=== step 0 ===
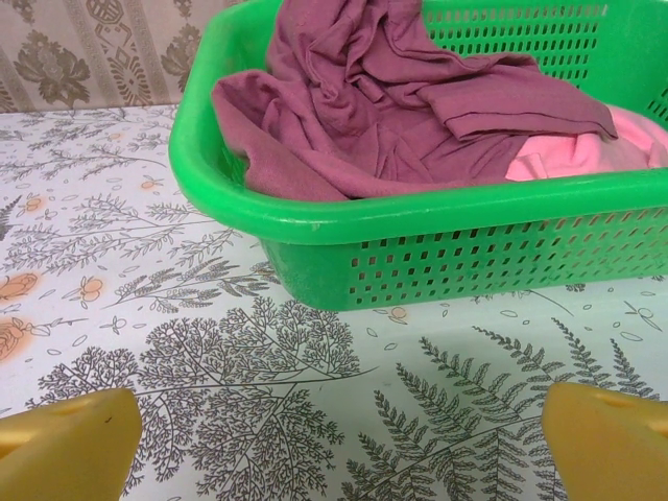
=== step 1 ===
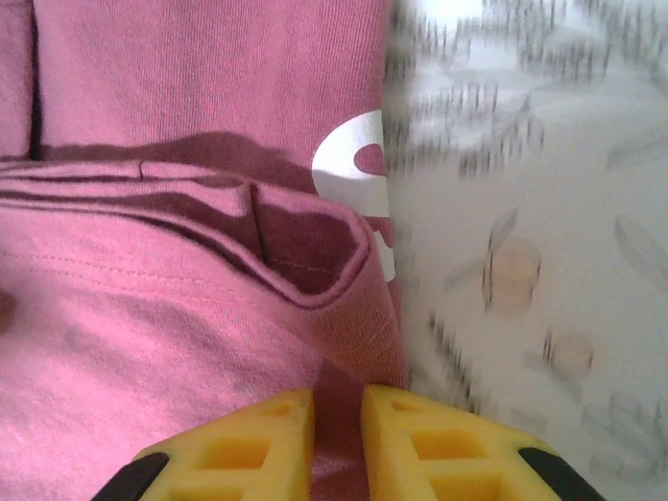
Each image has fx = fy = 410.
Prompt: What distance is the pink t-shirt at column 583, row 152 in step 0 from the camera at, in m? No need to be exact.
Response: 0.23 m

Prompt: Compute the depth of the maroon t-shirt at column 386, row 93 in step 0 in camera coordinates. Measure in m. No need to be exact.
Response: 0.29 m

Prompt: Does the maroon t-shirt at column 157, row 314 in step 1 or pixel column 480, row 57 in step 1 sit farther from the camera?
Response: the maroon t-shirt at column 157, row 314 in step 1

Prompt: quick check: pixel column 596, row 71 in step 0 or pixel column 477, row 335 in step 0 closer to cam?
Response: pixel column 477, row 335 in step 0

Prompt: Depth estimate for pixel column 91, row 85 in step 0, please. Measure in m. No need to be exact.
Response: 0.41 m

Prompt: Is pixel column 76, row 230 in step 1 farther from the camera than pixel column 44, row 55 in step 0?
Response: no

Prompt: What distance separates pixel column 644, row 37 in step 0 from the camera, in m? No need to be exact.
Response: 0.32 m

